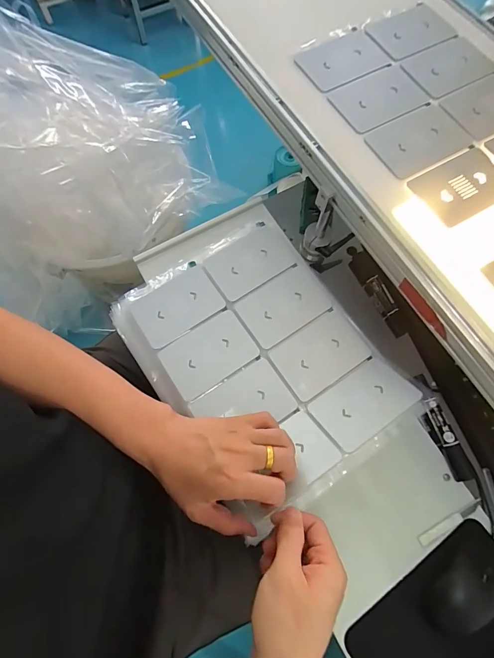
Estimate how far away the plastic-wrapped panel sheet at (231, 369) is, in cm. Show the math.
Edge pixels: (174, 268), (348, 471)
True size ≈ 34.7 cm
Size in pixels = √((348 − 174)² + (471 − 268)²) = 267 px
Focal length ≈ 350 px
Depth = focal length × true size / size in pixels = 350 × 34.7 / 267 = 45.5 cm
